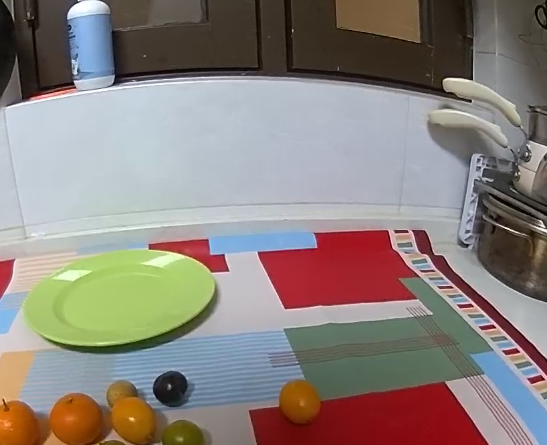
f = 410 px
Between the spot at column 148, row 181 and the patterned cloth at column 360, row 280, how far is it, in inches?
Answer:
12.5in
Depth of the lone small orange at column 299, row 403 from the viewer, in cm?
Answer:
27.7cm
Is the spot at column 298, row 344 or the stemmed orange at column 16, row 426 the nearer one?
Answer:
the stemmed orange at column 16, row 426
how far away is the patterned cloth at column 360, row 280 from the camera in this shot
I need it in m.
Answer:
0.525m
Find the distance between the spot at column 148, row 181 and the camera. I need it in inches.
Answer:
22.1in
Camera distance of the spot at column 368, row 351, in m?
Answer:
0.378m
